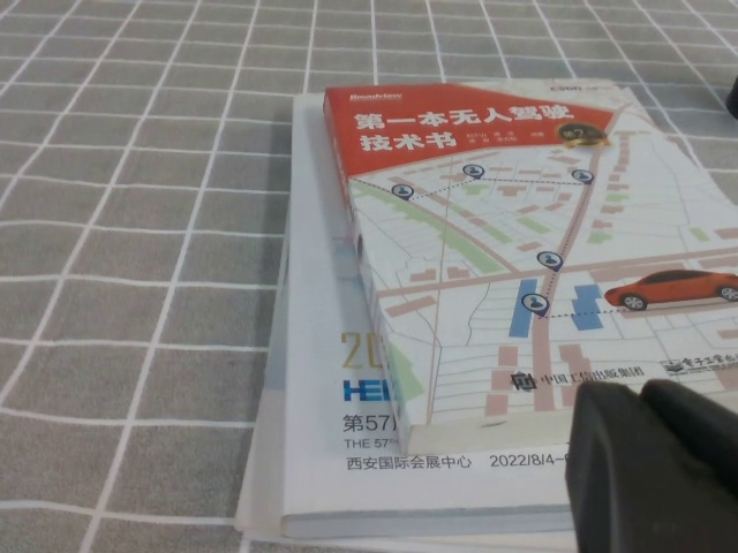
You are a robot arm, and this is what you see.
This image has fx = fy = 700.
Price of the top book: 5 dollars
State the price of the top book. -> The top book costs 5 dollars.
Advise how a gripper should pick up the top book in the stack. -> Grip it firmly by its edges.
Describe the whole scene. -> A book with a red and white cover showing a street map and a car lies on top of a larger, pale publication. They rest on a grey cloth with white grid lines. Part of a dark object shows at the lower right edge of the view.
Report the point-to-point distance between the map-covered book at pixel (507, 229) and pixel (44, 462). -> 0.20 metres
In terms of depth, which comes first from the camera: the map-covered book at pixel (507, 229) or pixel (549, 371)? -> pixel (549, 371)
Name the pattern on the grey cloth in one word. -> Grid
